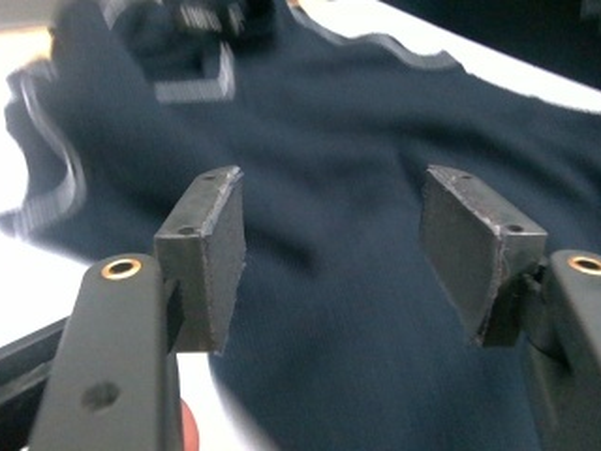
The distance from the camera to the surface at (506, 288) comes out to 80 millimeters.
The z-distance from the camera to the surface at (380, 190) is 245 millimeters.
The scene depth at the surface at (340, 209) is 229 millimeters.
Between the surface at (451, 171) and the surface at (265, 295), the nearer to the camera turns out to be the surface at (451, 171).
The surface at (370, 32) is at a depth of 463 millimeters.
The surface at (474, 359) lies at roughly 169 millimeters from the camera.
